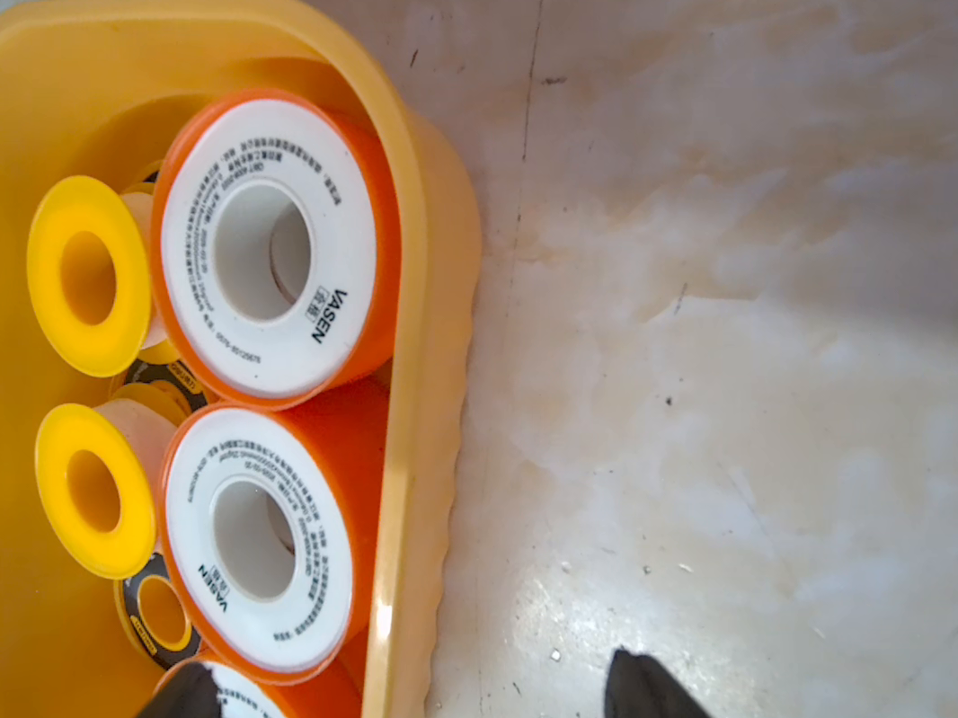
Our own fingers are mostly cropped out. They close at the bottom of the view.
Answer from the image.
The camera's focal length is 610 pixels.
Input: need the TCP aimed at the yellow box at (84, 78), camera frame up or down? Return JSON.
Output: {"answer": "up"}
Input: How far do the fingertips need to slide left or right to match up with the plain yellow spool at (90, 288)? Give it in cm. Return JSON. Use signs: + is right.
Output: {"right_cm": -11.1}
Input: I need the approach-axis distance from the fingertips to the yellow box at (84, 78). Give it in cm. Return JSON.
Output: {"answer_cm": 13.2}
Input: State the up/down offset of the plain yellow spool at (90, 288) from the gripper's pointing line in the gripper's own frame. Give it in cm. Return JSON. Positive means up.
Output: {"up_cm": 1.6}
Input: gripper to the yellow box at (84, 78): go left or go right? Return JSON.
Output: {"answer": "left"}
